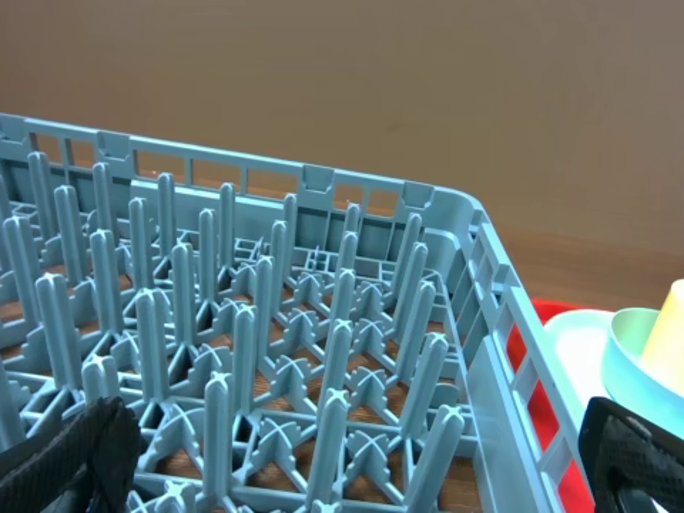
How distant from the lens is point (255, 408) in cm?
28.6

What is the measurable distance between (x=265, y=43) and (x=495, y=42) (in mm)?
258

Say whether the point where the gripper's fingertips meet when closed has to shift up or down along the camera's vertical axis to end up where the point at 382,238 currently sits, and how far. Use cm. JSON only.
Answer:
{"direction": "up", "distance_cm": 5.2}

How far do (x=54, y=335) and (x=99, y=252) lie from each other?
0.058 m

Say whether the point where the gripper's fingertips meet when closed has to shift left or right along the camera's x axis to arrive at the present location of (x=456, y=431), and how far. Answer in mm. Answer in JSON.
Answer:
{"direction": "right", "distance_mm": 49}

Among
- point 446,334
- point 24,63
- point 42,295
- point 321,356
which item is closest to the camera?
point 42,295

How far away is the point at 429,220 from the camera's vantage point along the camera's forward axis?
0.450 m

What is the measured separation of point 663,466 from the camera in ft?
0.222

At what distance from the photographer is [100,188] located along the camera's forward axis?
1.355ft

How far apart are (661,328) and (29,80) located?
2.331ft

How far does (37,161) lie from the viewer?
40.0 centimetres

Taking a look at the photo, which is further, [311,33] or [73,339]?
[311,33]

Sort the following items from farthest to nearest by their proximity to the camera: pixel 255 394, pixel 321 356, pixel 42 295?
1. pixel 321 356
2. pixel 255 394
3. pixel 42 295

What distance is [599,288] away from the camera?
1.657 feet

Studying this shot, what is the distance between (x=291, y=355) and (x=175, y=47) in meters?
0.396

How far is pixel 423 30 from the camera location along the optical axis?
508 millimetres

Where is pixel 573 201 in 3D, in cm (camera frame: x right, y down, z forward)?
(30.7, -7.3, 59.9)

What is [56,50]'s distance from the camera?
546 millimetres

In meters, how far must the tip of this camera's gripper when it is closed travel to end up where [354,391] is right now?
0.225

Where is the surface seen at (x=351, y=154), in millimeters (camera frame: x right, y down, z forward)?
(12, -129, 587)

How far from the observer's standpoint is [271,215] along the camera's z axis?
0.452m

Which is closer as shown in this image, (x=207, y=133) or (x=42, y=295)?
(x=42, y=295)

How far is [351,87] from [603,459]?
1.703 feet

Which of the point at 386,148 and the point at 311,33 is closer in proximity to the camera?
the point at 311,33

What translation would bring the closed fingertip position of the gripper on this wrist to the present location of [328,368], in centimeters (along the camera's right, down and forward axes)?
(-1.0, 3.0, 17.0)

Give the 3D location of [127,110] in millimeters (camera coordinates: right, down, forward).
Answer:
(-263, -180, 578)

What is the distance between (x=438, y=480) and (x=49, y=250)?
0.363m
